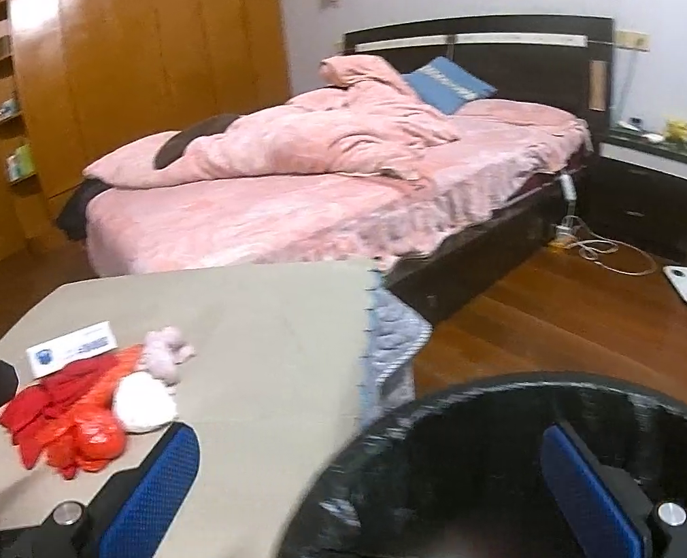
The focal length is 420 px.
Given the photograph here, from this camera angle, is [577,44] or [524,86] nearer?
[577,44]

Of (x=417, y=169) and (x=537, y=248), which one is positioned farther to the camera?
(x=537, y=248)

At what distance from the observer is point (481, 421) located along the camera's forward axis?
0.940 feet

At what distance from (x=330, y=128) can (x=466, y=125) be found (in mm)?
804

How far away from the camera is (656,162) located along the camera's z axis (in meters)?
1.281

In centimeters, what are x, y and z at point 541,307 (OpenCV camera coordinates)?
(63.2, 8.4, 123.2)

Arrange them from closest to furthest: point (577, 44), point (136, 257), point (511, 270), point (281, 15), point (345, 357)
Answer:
1. point (345, 357)
2. point (136, 257)
3. point (511, 270)
4. point (577, 44)
5. point (281, 15)

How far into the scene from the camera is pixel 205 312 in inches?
19.01

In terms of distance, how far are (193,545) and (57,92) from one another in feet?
10.765

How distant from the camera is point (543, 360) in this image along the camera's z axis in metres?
1.024

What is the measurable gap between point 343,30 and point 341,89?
64.31 inches

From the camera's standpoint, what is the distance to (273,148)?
3.806ft

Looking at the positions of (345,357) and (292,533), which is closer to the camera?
(292,533)

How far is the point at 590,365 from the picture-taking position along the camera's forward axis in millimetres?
974

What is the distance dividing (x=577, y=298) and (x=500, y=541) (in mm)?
1174

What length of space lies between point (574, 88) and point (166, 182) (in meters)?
1.885

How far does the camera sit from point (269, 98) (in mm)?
3487

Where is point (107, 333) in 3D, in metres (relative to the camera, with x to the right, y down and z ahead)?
(-0.258, 0.054, 0.400)

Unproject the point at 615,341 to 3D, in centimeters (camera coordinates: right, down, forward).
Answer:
(79.8, 17.1, 103.1)

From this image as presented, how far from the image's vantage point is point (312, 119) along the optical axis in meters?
1.121

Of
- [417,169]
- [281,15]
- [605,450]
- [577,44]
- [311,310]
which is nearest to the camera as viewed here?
[605,450]

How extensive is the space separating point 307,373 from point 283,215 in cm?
59.0

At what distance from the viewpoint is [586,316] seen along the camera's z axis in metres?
1.158
